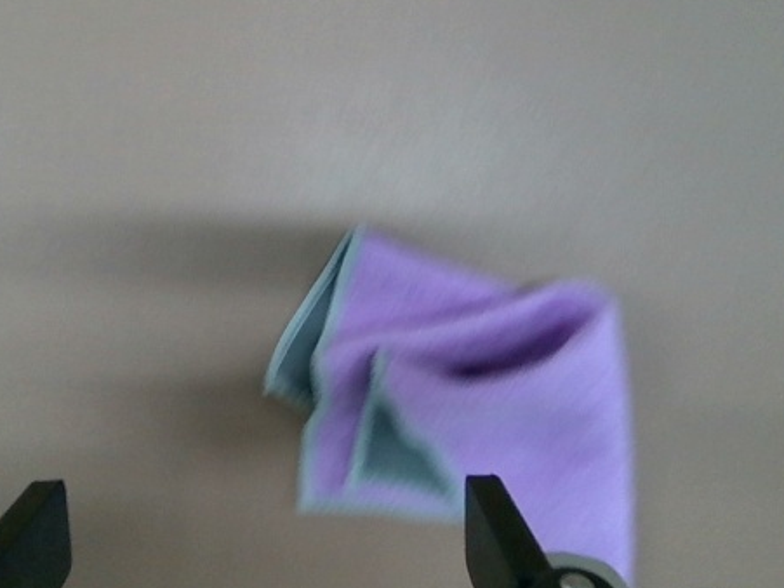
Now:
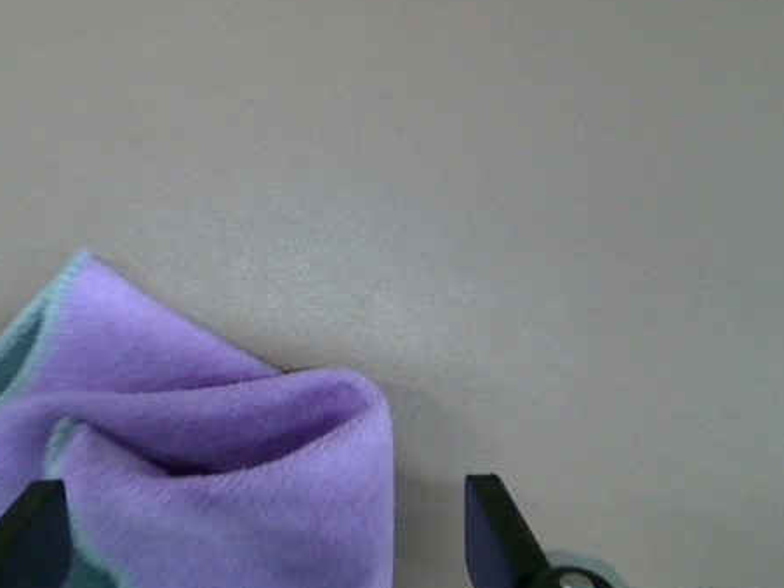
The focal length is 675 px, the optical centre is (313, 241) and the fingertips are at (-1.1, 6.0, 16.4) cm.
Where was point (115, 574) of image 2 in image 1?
[432, 451]
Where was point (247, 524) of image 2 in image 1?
[523, 406]
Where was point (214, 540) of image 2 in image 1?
[500, 420]
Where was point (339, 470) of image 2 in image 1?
[586, 360]
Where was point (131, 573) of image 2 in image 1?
[444, 448]
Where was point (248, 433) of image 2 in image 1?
[511, 337]
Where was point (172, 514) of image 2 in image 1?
[470, 406]
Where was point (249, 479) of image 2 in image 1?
[522, 375]
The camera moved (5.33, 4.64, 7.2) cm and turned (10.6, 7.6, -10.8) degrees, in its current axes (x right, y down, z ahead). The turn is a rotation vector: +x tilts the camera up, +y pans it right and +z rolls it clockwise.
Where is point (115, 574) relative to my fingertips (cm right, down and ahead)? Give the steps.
Same point in image 1: (432, 451)
Lens distortion: small
With the camera's turn undone = (432, 451) rotated by (-10.6, -7.6, 10.8) degrees = (291, 606)
Parallax in x = 291 − 115 = 176 px
Pixels from centre = 291 − 313 = -22 px
Depth = (focal length × move right − pixels from centre × move ahead) / parallax = (675 × 5.33 − (-22) × 7.2) / 176 = (3597.75 − (-158.4)) / 176 = 3756.15 / 176 = 21.3 cm
Right of the camera = (x − centre x) × depth / focal length = (115 − 313) × 21.3 / 675 = -6.2 cm
Down from the camera = (y − centre y) × depth / focal length = (574 − 241) × 21.3 / 675 = 10.5 cm
Offset = (right, down, depth) − fingertips = (-6.2, 10.5, 21.3) − (-1.1, 6.0, 16.4) = (-5.1, 4.5, 4.9) cm
Between the fingers? no
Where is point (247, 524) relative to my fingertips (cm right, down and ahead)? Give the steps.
Same point in image 1: (523, 406)
Lens distortion: small
With the camera's turn undone = (523, 406) rotated by (-10.6, -7.6, 10.8) degrees = (392, 569)
Parallax in x = 392 − 247 = 145 px
Pixels from centre = 392 − 313 = 79 px
Depth = (focal length × move right − pixels from centre × move ahead) / parallax = (675 × 5.33 − 79 × 7.2) / 145 = (3597.75 − 568.8) / 145 = 3028.95 / 145 = 20.9 cm
Right of the camera = (x − centre x) × depth / focal length = (247 − 313) × 20.9 / 675 = -2.0 cm
Down from the camera = (y − centre y) × depth / focal length = (524 − 241) × 20.9 / 675 = 8.8 cm
Offset = (right, down, depth) − fingertips = (-2.0, 8.8, 20.9) − (-1.1, 6.0, 16.4) = (-0.9, 2.8, 4.5) cm
Between the fingers? no
